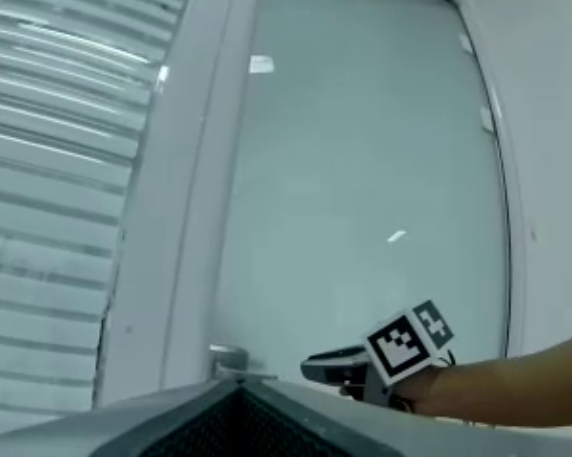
Camera-wise, the spot at pixel (178, 100) or the spot at pixel (18, 345), which is closer?
A: the spot at pixel (178, 100)
B: the spot at pixel (18, 345)
Answer: B
Camera-wise, the spot at pixel (58, 108) or the spot at pixel (433, 249), which is closer?
A: the spot at pixel (433, 249)
B: the spot at pixel (58, 108)
Answer: B
Camera-wise, the spot at pixel (205, 35) or the spot at pixel (18, 56), which is closer?
A: the spot at pixel (205, 35)
B: the spot at pixel (18, 56)
Answer: B
In this picture, how far from the camera is the spot at pixel (385, 123)?
A: 30.6 cm
B: 62.6 cm
Answer: B
What's the length of the vector from the spot at pixel (178, 100) to the spot at pixel (58, 108)?
A: 32.8 cm
B: 8.5 cm
C: 13.4 cm
D: 20.9 cm
Answer: B
